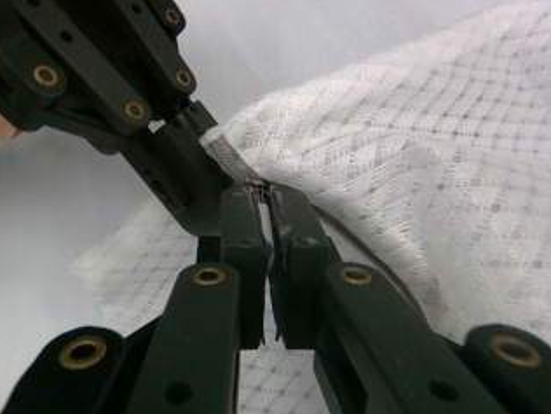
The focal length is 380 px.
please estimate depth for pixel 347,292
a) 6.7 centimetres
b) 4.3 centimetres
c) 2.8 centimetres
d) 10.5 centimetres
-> a) 6.7 centimetres
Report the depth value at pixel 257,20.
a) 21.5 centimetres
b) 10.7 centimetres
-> a) 21.5 centimetres
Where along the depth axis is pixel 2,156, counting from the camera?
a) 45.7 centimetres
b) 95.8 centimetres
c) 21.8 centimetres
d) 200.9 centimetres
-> c) 21.8 centimetres
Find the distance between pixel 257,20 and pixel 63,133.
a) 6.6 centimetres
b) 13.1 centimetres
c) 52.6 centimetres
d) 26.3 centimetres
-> b) 13.1 centimetres
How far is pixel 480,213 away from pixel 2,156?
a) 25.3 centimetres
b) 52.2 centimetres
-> a) 25.3 centimetres
